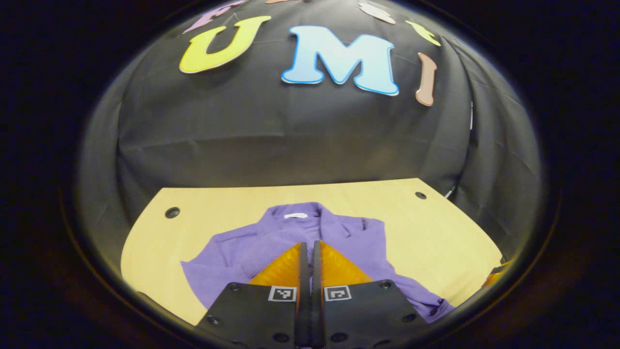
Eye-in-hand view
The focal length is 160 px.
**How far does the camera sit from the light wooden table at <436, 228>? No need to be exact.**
~318 millimetres

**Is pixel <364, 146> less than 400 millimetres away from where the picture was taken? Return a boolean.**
false

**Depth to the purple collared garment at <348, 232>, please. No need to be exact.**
~310 millimetres

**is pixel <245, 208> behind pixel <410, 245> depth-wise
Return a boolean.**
true

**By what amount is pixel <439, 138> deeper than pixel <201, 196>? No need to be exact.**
~114 millimetres

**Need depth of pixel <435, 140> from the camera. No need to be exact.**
~539 millimetres

